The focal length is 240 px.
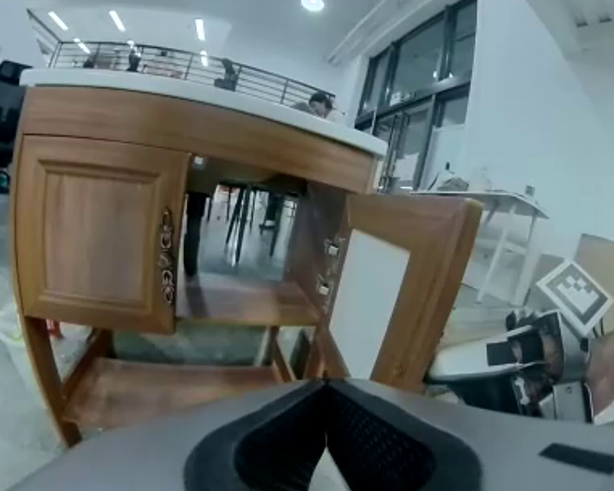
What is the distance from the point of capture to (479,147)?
2262mm

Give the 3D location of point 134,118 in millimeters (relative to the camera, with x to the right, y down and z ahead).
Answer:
(-240, -178, 284)

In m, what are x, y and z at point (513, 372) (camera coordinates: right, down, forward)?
(0.164, 0.102, 0.142)

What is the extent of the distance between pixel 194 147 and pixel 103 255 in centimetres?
20.7

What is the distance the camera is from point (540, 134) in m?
1.62

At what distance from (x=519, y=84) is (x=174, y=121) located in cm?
323.9

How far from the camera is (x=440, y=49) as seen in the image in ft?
10.60

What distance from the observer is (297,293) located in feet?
1.97

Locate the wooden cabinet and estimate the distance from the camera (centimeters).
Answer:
(107,226), 30.3 centimeters

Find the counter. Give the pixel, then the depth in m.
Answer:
(210, 95), 0.310 m

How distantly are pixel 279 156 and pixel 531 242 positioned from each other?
2.12 meters

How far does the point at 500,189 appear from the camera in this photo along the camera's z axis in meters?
2.00

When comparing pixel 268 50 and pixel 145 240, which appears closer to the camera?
pixel 145 240

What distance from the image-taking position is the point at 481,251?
195.7 centimetres

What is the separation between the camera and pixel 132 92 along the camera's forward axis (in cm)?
27.5

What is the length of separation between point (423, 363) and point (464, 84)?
409.9cm

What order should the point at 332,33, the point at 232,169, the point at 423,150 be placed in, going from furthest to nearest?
the point at 332,33
the point at 423,150
the point at 232,169

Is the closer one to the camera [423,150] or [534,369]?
[534,369]

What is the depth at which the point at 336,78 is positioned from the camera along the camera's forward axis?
6.16 meters
